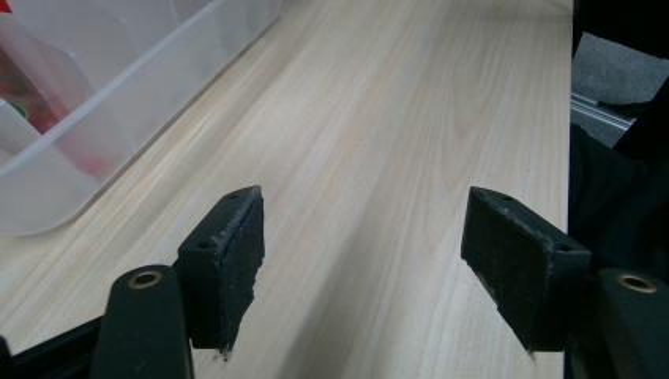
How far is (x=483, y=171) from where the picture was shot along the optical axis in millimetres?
200

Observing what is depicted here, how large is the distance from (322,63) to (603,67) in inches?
61.87

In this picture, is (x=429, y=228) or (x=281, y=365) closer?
(x=281, y=365)

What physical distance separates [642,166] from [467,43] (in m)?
0.204

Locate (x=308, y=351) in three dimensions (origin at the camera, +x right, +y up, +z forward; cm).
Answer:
(-1.1, -6.7, 14.1)

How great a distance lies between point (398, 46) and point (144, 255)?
0.213 metres

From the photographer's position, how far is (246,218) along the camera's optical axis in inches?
3.30

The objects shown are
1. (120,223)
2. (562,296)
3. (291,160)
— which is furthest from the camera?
(291,160)

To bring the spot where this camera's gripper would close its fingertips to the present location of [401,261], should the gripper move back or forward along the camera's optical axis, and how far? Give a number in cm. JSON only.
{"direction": "forward", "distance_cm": 5.2}

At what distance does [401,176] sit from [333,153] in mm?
40

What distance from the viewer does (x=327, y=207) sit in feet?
0.577

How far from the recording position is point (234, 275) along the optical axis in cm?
7.5

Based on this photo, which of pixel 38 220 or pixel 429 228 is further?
pixel 429 228

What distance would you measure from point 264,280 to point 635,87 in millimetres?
1672

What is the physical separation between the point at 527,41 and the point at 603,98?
1269mm

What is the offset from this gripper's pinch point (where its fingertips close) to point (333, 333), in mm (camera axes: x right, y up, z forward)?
(-10, -54, 32)

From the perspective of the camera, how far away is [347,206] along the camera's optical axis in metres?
0.178

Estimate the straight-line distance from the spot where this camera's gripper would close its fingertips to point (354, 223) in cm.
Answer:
6.0

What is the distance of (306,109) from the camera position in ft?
0.683

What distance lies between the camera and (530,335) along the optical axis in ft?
0.240

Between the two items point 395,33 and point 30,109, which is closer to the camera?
point 30,109

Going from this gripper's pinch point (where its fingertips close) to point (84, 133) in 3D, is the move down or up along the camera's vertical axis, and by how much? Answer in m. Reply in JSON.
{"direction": "up", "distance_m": 0.029}

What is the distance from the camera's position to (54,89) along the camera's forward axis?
0.135m

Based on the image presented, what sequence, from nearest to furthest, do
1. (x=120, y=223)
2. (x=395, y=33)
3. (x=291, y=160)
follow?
(x=120, y=223)
(x=291, y=160)
(x=395, y=33)

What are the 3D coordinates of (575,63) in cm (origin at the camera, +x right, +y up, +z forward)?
(92.9, 48.6, 131.2)

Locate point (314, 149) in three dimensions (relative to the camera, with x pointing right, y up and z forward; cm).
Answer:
(-1.1, 2.3, 19.4)

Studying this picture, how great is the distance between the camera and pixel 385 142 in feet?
0.664
